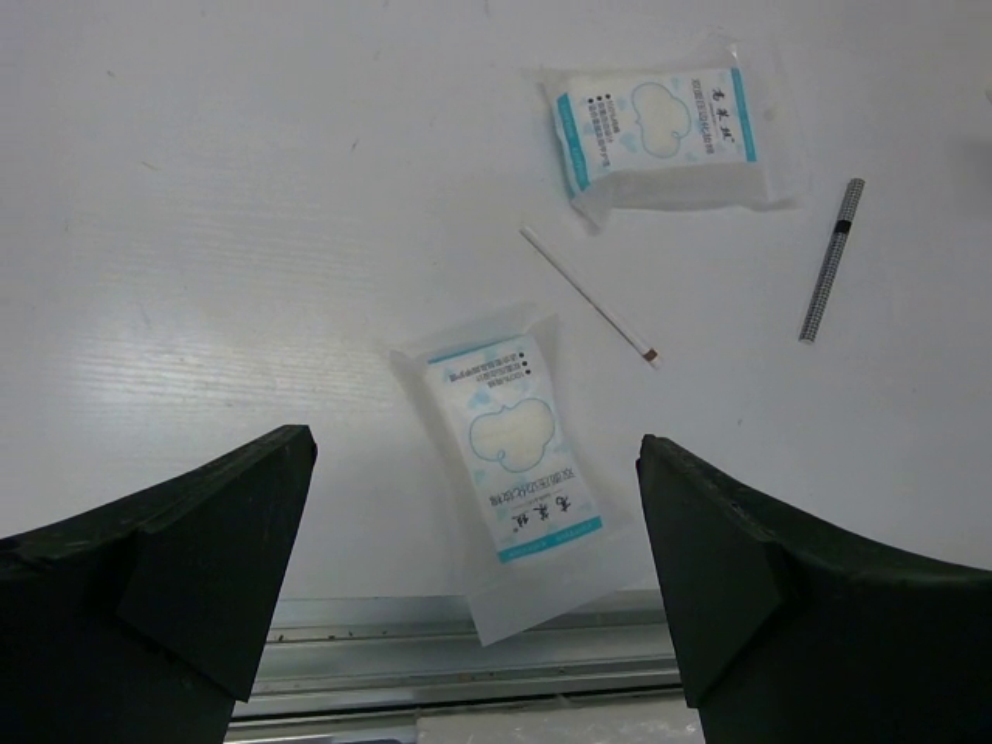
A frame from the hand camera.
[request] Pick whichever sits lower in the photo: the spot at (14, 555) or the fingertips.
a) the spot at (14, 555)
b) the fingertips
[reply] a
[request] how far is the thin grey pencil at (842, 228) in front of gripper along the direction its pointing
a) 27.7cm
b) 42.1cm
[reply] a
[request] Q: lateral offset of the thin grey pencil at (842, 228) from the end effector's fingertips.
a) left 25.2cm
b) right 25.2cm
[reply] b
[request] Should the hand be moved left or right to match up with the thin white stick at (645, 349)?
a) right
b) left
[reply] a
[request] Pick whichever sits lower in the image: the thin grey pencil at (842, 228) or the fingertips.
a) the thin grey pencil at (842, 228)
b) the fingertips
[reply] b
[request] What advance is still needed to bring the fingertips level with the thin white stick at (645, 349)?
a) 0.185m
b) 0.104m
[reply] a
